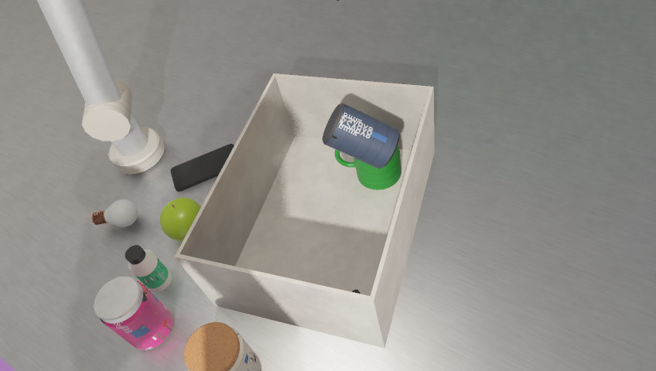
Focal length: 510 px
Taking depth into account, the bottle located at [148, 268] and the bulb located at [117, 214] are 17.6 centimeters apart.
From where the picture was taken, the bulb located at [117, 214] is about 97.5 centimeters away.
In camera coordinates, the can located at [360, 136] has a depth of 81.0 centimeters.
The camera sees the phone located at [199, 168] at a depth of 106.6 centimeters.
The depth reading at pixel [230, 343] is 70.1 centimeters.
